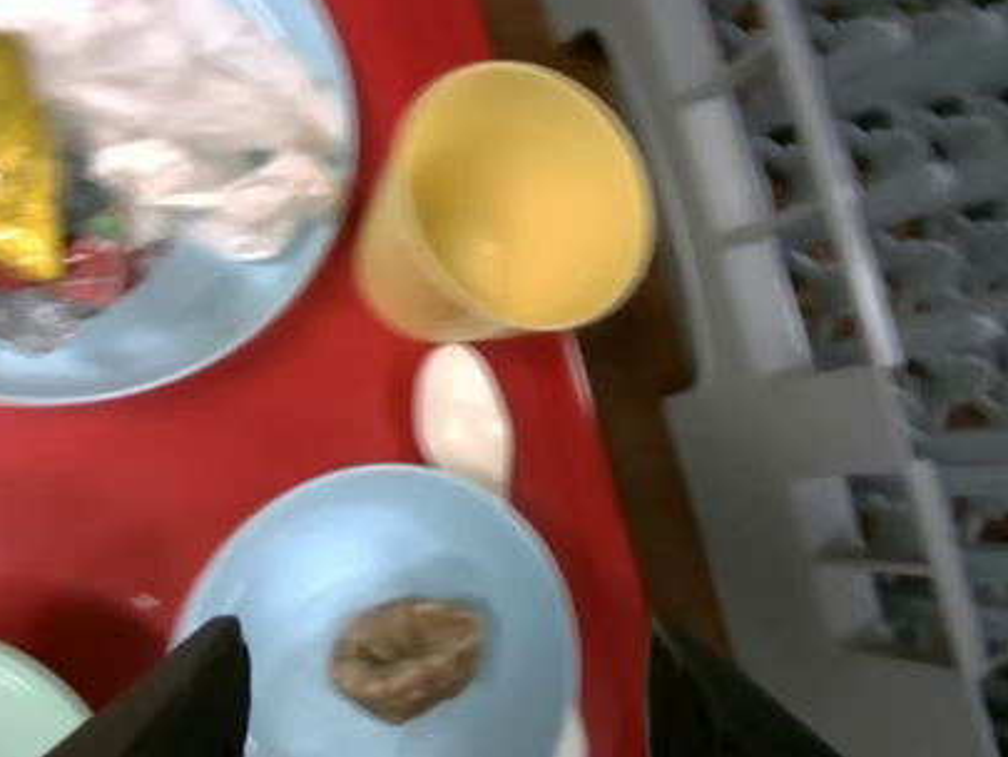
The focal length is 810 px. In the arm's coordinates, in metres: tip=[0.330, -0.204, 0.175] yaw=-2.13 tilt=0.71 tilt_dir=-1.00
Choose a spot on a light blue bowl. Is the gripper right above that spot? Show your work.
Light blue bowl: pixel (389, 531)
Where the gripper would land: (264, 564)
Gap right in the picture ≈ 0.042 m
Gap up in the picture ≈ 0.010 m
Picture right, in the arm's axes = (cos(yaw), sin(yaw)) = (cos(-2.13), sin(-2.13)) = (-0.531, -0.848)
Picture up, in the arm's axes = (-sin(yaw), cos(yaw)) = (0.848, -0.531)
Move = gap right × picture right + gap up × picture up = 0.042 × (-0.531, -0.848) + 0.010 × (0.848, -0.531) = (-0.014, -0.041) m
Goal = tip + move = (0.330, -0.204) + (-0.014, -0.041) = (0.316, -0.245) m
Length of the move = √((-0.014)² + (-0.041)²) = 0.043 m
Lined up (within 0.02 m)? 0.043 ≥ 0.02, so no
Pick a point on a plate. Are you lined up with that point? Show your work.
Plate: pixel (207, 302)
Where the gripper would land: (264, 564)
Gap right in the picture ≈ -0.022 m
Gap up in the picture ≈ 0.084 m
Picture right, in the arm's axes = (cos(yaw), sin(yaw)) = (cos(-2.13), sin(-2.13)) = (-0.531, -0.848)
Picture up, in the arm's axes = (-sin(yaw), cos(yaw)) = (0.848, -0.531)
Move = gap right × picture right + gap up × picture up = -0.022 × (-0.531, -0.848) + 0.084 × (0.848, -0.531) = (0.083, -0.026) m
Goal = tip + move = (0.330, -0.204) + (0.083, -0.026) = (0.413, -0.230) m
Length of the move = √(0.083² + (-0.026)²) = 0.087 m
Lined up (within 0.02 m)? 0.087 ≥ 0.02, so no
